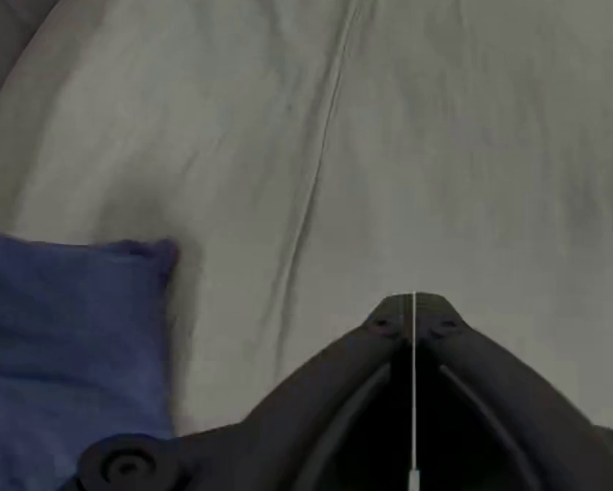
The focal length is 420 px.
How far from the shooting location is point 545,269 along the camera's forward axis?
8.32 inches

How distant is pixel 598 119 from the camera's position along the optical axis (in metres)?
0.221

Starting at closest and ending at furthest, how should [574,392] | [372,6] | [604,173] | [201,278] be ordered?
[574,392]
[604,173]
[201,278]
[372,6]

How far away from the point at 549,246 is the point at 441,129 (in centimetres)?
10.6

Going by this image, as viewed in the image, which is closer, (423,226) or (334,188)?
(423,226)

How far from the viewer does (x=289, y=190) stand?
0.925 ft

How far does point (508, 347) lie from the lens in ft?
0.681

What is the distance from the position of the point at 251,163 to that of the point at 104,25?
353 mm

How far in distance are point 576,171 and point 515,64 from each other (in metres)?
0.098

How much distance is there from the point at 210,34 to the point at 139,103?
9.8 cm

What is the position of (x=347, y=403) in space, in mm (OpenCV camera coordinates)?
(6, 29, 74)

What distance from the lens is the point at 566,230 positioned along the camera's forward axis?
21.2 cm

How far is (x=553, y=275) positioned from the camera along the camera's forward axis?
209 mm

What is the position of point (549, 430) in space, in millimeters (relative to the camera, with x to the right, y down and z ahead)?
(35, 32, 56)

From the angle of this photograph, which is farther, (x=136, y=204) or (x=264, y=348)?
(x=136, y=204)

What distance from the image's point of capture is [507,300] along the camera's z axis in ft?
0.705

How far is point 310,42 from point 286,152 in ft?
0.360

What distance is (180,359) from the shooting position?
10.57 inches

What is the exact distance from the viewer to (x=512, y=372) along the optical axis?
0.072 meters

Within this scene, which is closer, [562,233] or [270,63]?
[562,233]

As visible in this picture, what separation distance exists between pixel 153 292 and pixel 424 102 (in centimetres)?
23.1

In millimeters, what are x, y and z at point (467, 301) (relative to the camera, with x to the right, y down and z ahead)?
(87, 35, 222)

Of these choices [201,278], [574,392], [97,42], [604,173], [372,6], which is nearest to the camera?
[574,392]
